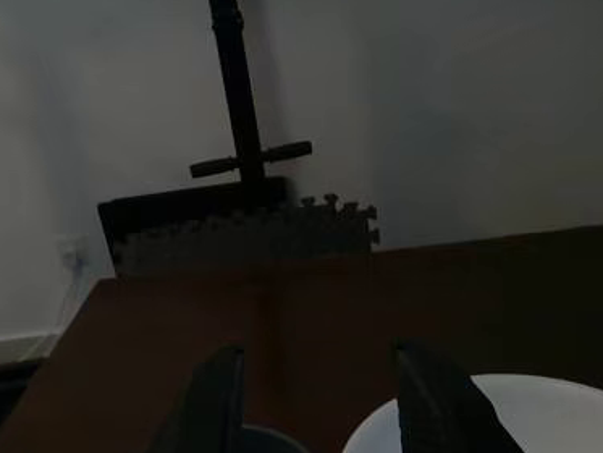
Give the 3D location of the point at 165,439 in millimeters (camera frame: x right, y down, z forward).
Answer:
(-16, 26, 76)

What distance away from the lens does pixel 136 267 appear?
1.227 m

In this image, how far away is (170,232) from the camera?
4.046 feet

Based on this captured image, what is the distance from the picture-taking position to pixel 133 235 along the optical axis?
1242 mm

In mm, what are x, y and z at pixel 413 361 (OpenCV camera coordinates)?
(16, 20, 96)

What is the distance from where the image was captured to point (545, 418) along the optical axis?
0.347 meters

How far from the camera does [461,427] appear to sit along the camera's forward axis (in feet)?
0.266

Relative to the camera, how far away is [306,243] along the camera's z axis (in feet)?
3.944

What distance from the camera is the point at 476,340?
1.526 feet

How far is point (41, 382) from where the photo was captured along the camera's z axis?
19.36 inches

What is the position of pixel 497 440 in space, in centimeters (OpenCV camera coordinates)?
(2.4, 2.6, 7.9)

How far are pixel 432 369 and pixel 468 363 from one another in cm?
36.8

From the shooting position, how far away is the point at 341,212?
120.7 centimetres
